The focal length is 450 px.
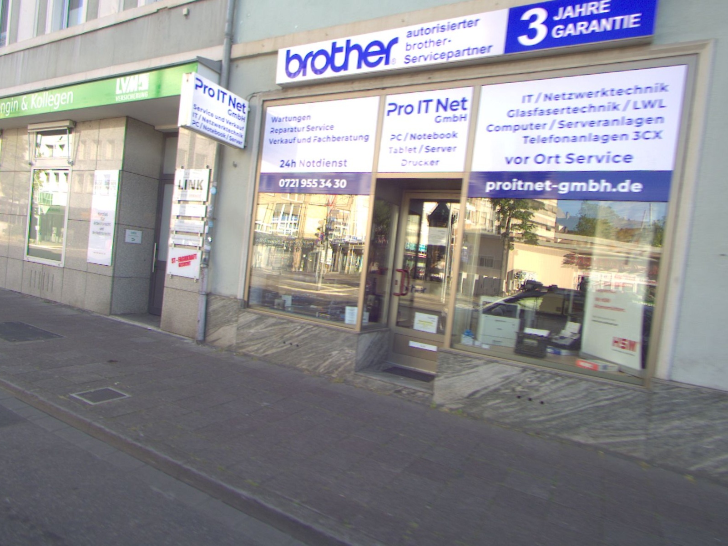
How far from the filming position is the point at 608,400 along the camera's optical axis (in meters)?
3.97

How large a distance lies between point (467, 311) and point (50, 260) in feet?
25.4

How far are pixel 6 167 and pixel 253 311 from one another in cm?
736

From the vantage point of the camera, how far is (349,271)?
28.0ft

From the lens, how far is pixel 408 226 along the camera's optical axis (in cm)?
585

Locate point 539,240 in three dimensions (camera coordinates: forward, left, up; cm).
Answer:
(1599, -607, 107)

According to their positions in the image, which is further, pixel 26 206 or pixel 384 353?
pixel 26 206

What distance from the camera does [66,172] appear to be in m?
9.21

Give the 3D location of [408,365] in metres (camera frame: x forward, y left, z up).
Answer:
(5.75, -0.56, -1.14)

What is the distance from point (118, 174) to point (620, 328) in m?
7.46

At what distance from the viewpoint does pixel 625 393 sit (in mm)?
3930

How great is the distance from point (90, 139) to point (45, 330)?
11.7 ft

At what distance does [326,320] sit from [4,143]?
8.67 metres

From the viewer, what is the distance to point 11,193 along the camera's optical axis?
9.03 metres

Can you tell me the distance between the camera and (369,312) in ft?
18.7

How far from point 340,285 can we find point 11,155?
7528mm

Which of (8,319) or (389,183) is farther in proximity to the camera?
(8,319)

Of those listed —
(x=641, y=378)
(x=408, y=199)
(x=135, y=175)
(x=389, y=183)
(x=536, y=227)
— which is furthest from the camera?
(x=536, y=227)

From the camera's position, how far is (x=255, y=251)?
609 cm

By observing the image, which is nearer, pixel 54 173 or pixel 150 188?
pixel 150 188

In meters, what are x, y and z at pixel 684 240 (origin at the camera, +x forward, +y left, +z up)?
(3.87, -2.64, 0.26)

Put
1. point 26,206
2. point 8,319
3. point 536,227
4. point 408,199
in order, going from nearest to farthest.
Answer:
point 408,199 → point 8,319 → point 26,206 → point 536,227

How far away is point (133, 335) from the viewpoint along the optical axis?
20.7 ft
